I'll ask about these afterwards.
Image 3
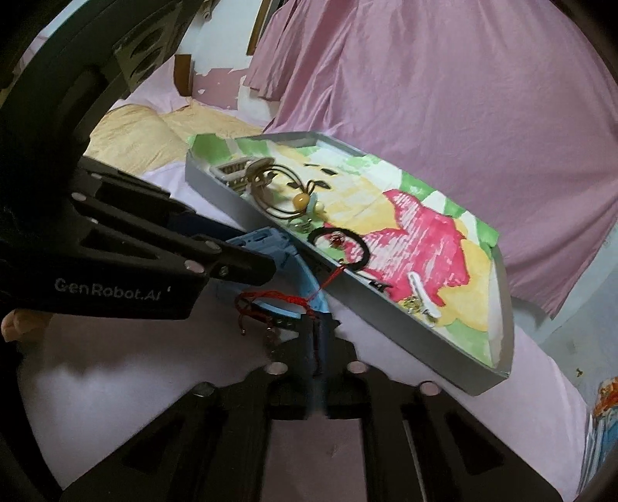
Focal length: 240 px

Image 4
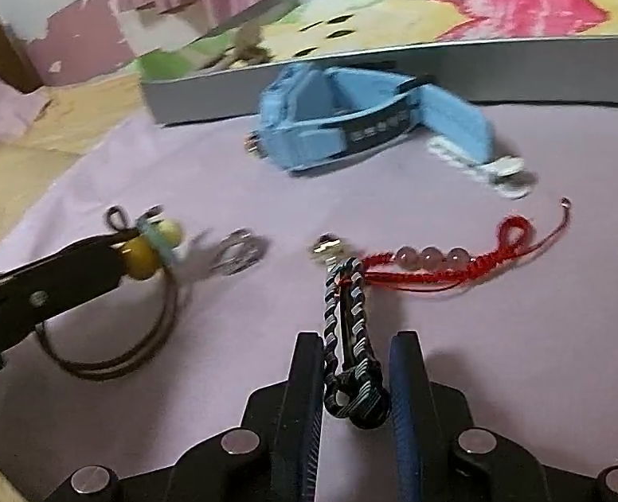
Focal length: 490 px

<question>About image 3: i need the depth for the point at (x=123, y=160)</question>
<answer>70.1 cm</answer>
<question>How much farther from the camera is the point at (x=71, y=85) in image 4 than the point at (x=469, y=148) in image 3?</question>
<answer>140.6 cm</answer>
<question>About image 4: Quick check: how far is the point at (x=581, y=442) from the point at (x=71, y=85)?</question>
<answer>246.0 cm</answer>
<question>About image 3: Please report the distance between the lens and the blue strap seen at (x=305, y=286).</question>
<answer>14.2 cm</answer>
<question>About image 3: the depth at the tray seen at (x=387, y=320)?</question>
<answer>14.3 cm</answer>
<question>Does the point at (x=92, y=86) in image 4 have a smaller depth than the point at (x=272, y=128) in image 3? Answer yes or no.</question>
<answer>No</answer>
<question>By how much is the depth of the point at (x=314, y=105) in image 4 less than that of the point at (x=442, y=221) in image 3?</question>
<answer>6.7 cm</answer>
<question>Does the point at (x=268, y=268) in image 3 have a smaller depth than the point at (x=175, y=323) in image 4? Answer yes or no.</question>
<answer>Yes</answer>
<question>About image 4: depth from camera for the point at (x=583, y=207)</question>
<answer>15.6 cm</answer>
